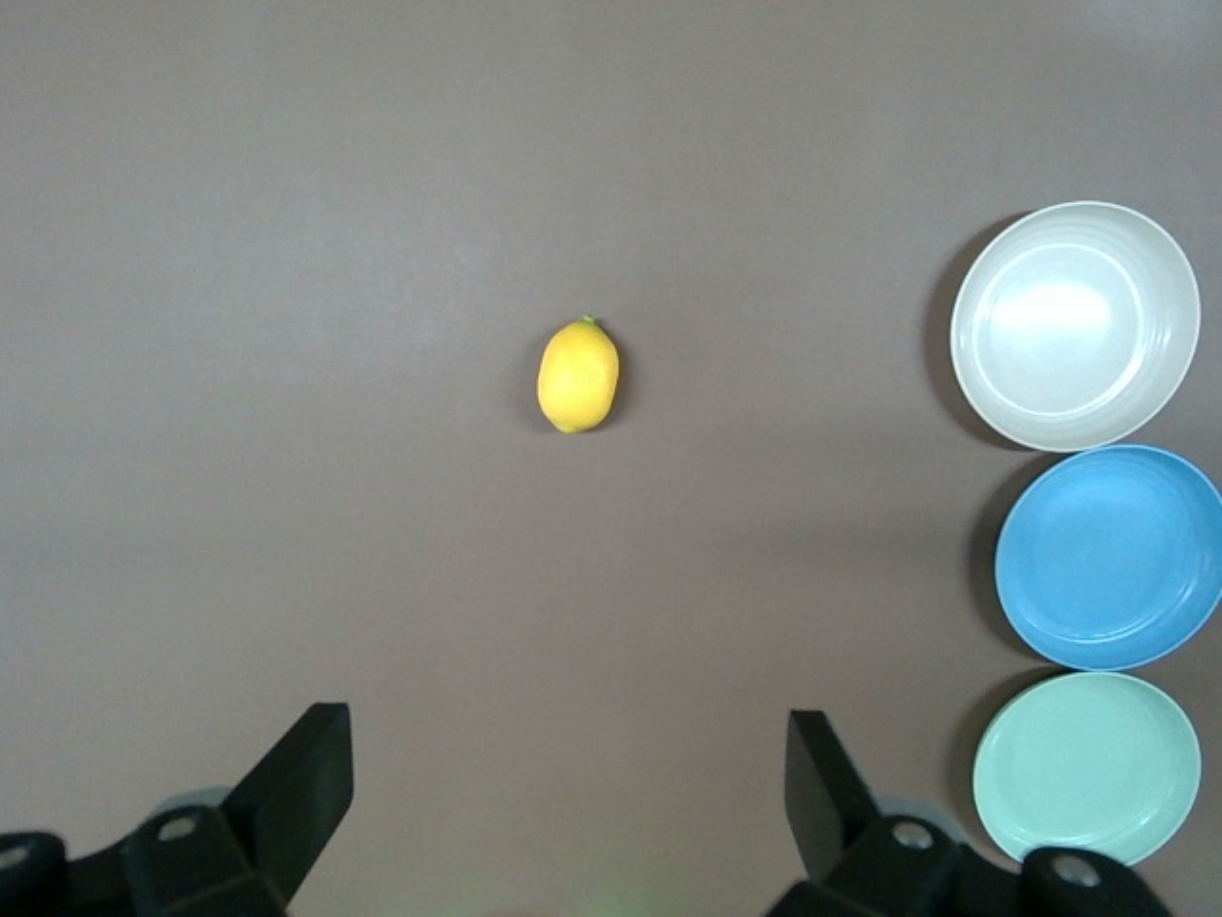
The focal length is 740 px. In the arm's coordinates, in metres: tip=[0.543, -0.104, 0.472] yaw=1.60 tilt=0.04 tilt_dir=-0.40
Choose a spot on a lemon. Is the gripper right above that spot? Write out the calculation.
Lemon: pixel (579, 371)
Spot straight below the gripper: (615, 468)
Offset right in the image ≈ -0.025 m
Offset up in the image ≈ 0.083 m
Image right, in the arm's axes = (cos(yaw), sin(yaw)) = (cos(1.60), sin(1.60)) = (-0.029, 1.000)
Image up, in the arm's axes = (-sin(yaw), cos(yaw)) = (-1.000, -0.029)
Move = offset right × image right + offset up × image up = -0.025 × (-0.029, 1.000) + 0.083 × (-1.000, -0.029) = (-0.082, -0.027) m
New position = tip + move = (0.543, -0.104) + (-0.082, -0.027) = (0.461, -0.131) m
Distance to move = √((-0.082)² + (-0.027)²) = 0.086 m
Lined up (within 0.02 m)? 0.086 ≥ 0.02, so no
